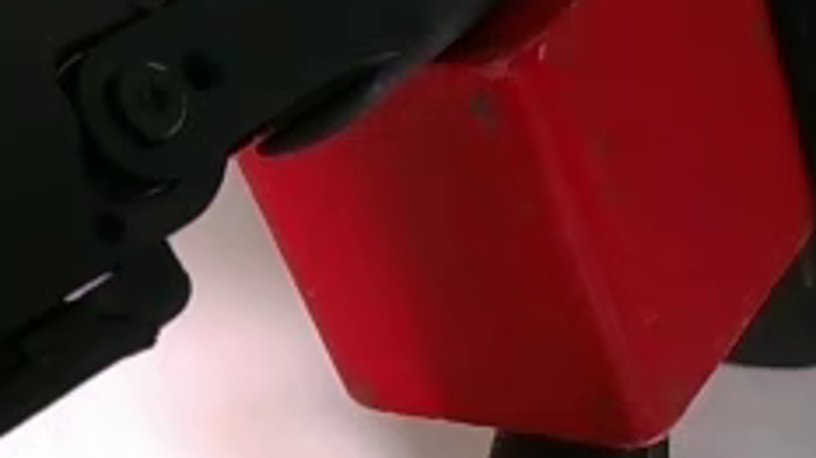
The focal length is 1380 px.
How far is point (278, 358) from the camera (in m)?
0.265
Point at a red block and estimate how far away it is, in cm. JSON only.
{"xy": [562, 222], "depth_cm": 12.7}
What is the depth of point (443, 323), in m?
0.146
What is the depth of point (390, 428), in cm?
26.0
